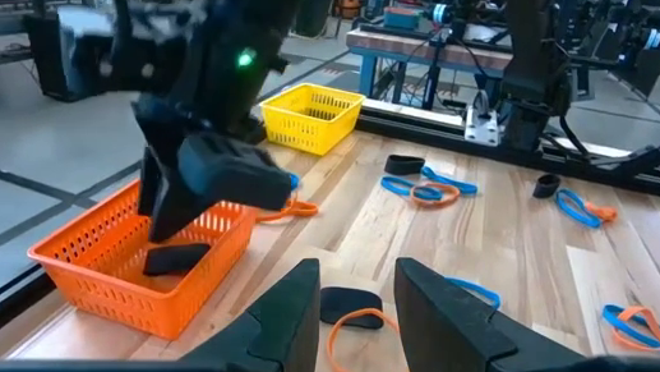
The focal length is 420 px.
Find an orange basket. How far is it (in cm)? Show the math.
Pixel: (90, 255)
Edge pixels: (67, 224), (222, 278)
Apparent size = sqrt((222 - 67)^2 + (278 - 224)^2) = 164 px
Actual size: about 11.9 cm
Distance from the camera = focal length * actual size / apparent size = 420 * 11.9 / 164 = 30.5 cm
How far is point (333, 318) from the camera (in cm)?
31.3
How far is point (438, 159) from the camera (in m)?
0.615
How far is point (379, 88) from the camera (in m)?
2.261
